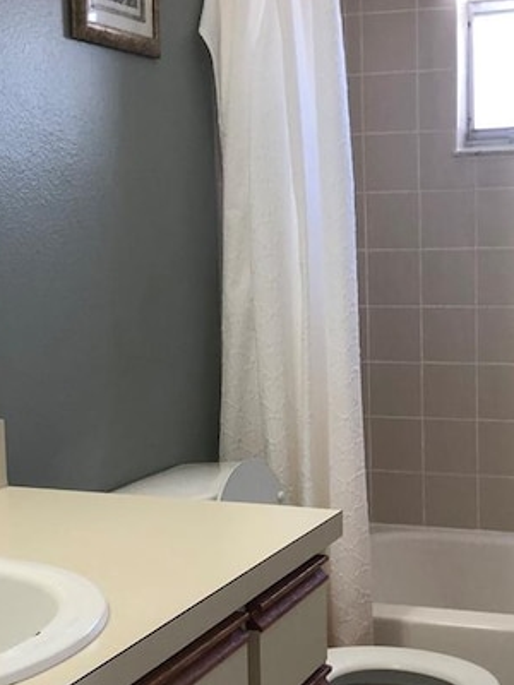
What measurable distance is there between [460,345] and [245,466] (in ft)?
3.89

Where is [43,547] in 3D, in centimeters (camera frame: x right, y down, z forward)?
(-28, 27, 156)

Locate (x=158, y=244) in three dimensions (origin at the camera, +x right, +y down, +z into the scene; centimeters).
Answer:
(-20, -20, 249)

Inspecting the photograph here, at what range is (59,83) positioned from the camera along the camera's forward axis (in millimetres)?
2144

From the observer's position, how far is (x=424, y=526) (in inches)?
137

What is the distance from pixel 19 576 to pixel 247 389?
1.26 metres

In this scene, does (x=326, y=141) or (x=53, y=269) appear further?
(x=326, y=141)

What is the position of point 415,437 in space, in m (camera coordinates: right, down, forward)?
(0.47, 0.28, 3.46)

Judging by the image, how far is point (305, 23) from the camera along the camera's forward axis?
2544mm

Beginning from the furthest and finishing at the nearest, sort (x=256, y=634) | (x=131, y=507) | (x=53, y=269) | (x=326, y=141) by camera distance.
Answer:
(x=326, y=141), (x=53, y=269), (x=131, y=507), (x=256, y=634)

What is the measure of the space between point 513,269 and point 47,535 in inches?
78.9

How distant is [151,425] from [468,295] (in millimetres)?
1252

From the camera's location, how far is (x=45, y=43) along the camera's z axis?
210cm

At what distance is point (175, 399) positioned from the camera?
2549 mm

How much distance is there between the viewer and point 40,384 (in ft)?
6.89

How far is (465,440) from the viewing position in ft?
11.1

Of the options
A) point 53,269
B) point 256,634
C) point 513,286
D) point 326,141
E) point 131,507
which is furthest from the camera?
point 513,286

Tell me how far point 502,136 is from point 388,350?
2.28 ft

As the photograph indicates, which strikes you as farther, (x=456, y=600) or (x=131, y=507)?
(x=456, y=600)

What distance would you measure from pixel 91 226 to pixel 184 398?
497 mm

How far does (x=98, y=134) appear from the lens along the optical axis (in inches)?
89.3

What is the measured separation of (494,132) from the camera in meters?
3.33

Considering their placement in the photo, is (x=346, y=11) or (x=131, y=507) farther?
(x=346, y=11)
